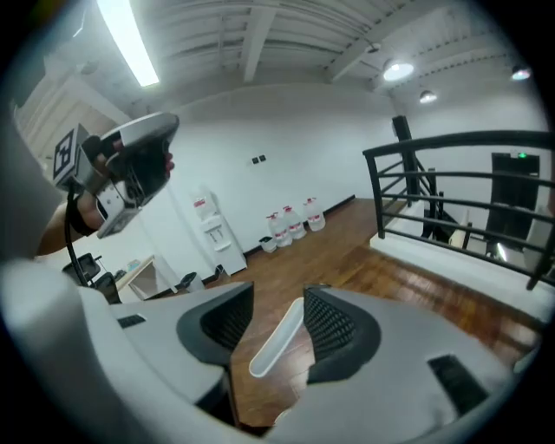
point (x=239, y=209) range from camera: 6.3ft
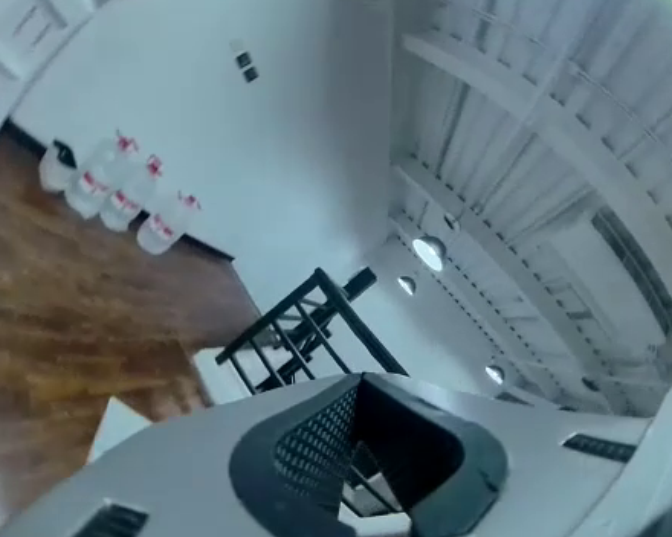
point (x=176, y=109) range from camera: 3.8ft
